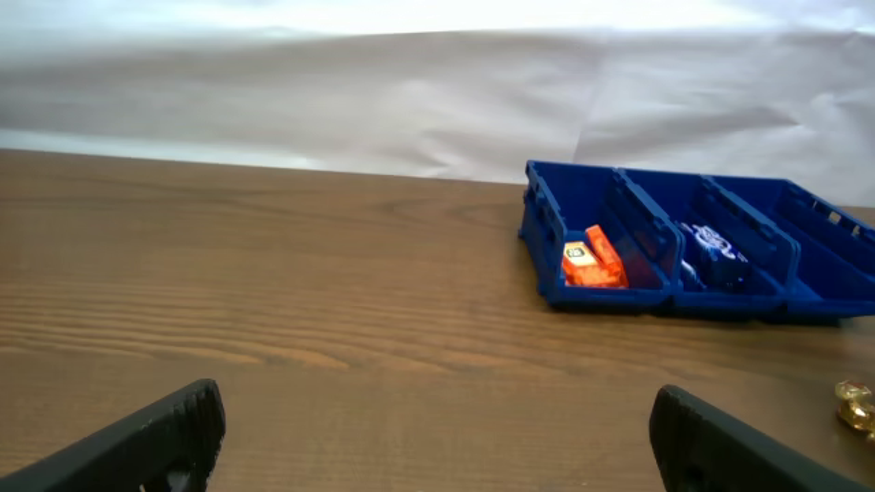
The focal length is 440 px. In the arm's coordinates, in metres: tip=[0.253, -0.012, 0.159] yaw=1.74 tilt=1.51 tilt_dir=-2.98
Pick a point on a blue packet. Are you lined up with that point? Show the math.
Blue packet: pixel (715, 258)
Where the gripper would land, going straight down: below the image
Offset right in the image ≈ 0.254 m
Offset up in the image ≈ 0.290 m
Image right, in the arm's axes = (cos(yaw), sin(yaw)) = (cos(1.74), sin(1.74)) = (-0.168, 0.986)
Image up, in the arm's axes = (-sin(yaw), cos(yaw)) = (-0.986, -0.168)
Move = offset right · image right + offset up · image up = 0.254 · (-0.168, 0.986) + 0.290 · (-0.986, -0.168) = (-0.329, 0.202) m
New position = tip + move = (0.253, -0.012) + (-0.329, 0.202) = (-0.076, 0.190) m
Distance to move = √((-0.329)² + 0.202²) = 0.386 m
Lined up (within 0.02 m)? 0.386 ≥ 0.02, so no
